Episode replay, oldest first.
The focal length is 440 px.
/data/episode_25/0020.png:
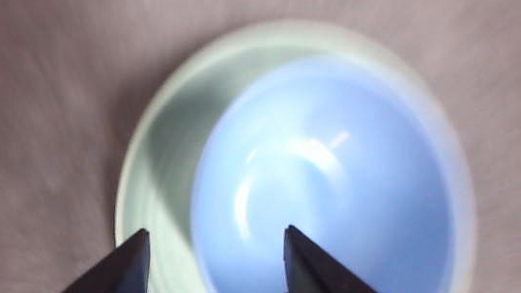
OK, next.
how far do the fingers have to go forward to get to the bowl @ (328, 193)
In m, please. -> Something like 0.122 m.
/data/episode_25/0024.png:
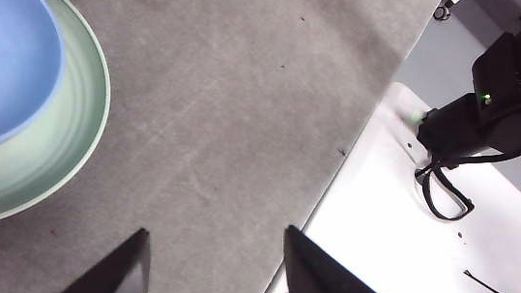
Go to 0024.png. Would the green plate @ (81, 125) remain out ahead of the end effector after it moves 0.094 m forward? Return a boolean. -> True
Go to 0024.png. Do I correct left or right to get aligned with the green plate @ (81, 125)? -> Left!
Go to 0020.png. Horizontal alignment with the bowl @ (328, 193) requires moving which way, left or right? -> That's right.
